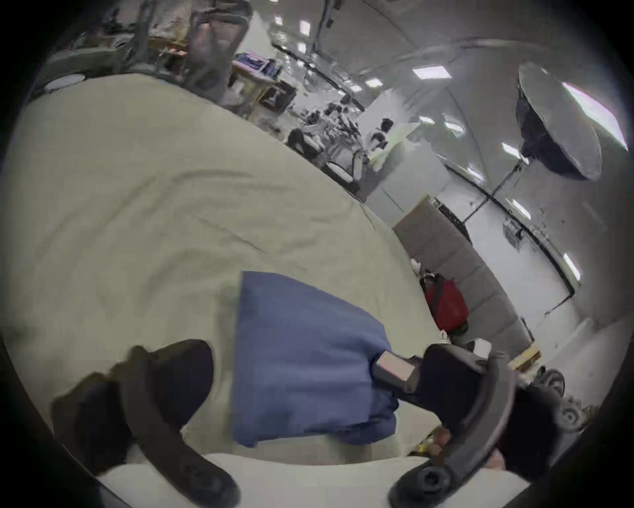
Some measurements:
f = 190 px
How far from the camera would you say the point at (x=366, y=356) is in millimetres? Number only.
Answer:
201
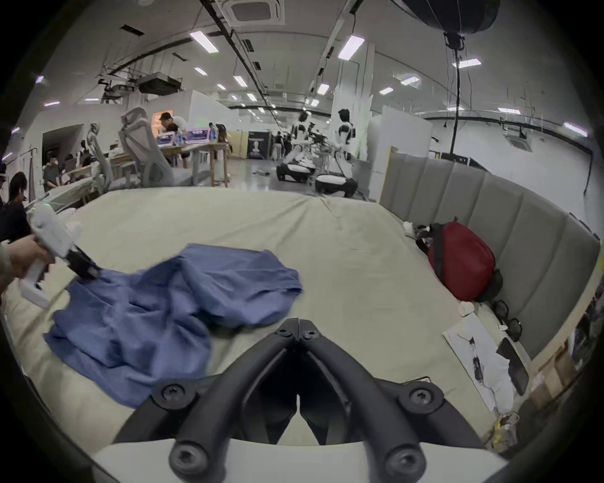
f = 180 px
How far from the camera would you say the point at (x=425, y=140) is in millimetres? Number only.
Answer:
2320
